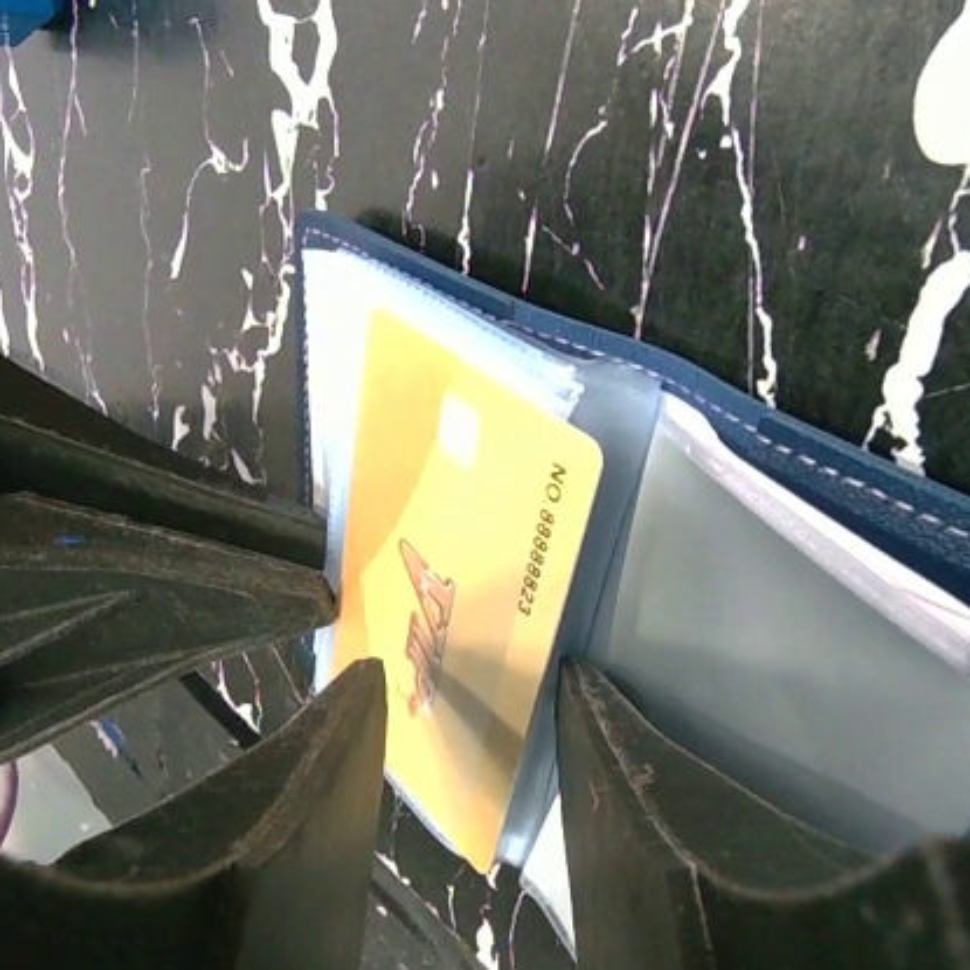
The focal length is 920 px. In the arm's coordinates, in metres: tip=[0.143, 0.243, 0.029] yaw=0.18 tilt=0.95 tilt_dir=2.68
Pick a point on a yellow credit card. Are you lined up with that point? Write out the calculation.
Yellow credit card: pixel (473, 482)
Going straight down, the gripper lands at: (474, 680)
Error right in the picture ≈ 0.001 m
Error up in the picture ≈ 0.033 m
Picture right, in the arm's axes = (cos(yaw), sin(yaw)) = (cos(0.18), sin(0.18)) = (0.984, 0.179)
Picture up, in the arm's axes = (-sin(yaw), cos(yaw)) = (-0.179, 0.984)
Move = error right · picture right + error up · picture up = 0.001 · (0.984, 0.179) + 0.033 · (-0.179, 0.984) = (-0.005, 0.033) m
New position = tip + move = (0.143, 0.243) + (-0.005, 0.033) = (0.138, 0.276) m
Distance to move = √((-0.005)² + 0.033²) = 0.033 m
Lined up (within 0.02 m)? 0.033 ≥ 0.02, so no
